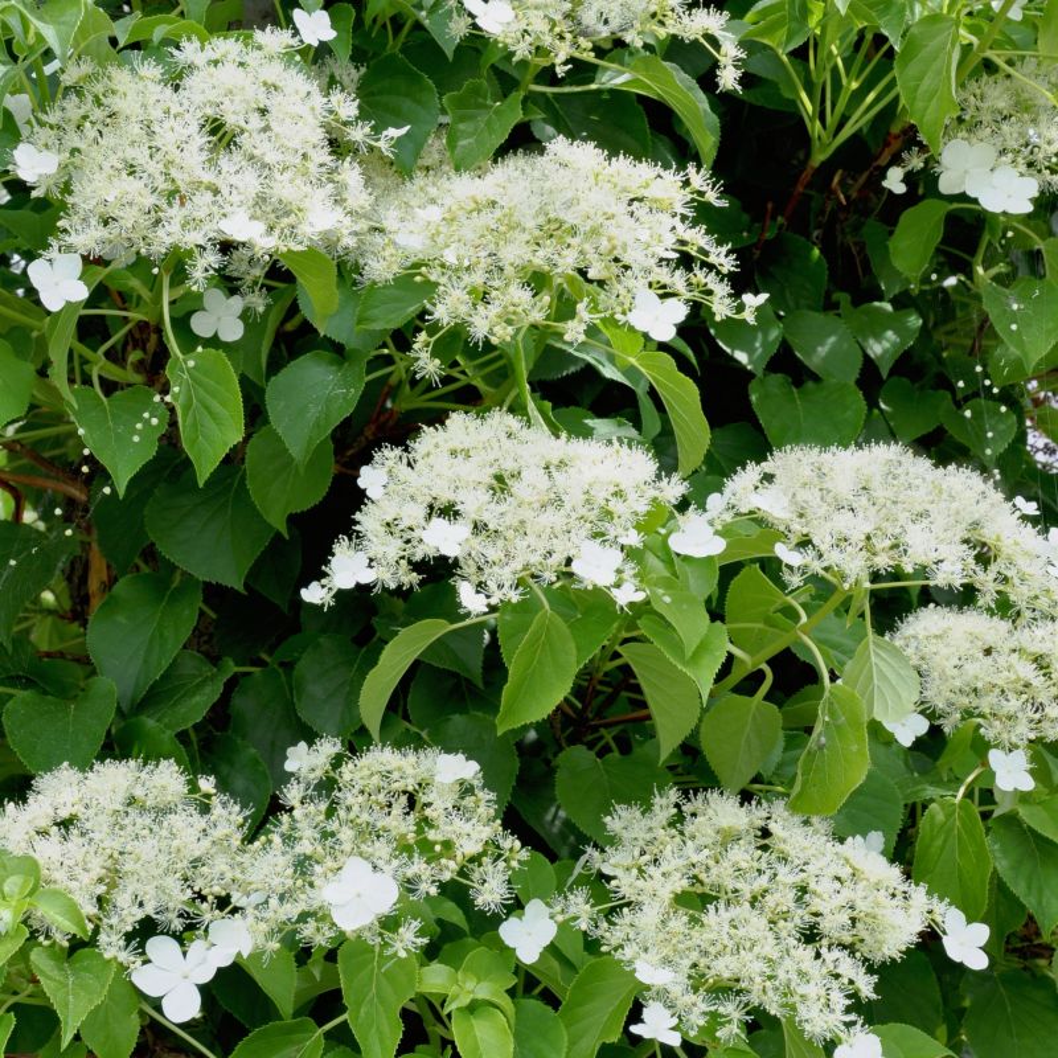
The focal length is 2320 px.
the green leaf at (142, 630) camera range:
111.4 centimeters
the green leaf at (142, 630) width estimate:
4.3 centimeters
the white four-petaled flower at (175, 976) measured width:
3.4 centimeters
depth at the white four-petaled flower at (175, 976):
92.1 centimeters
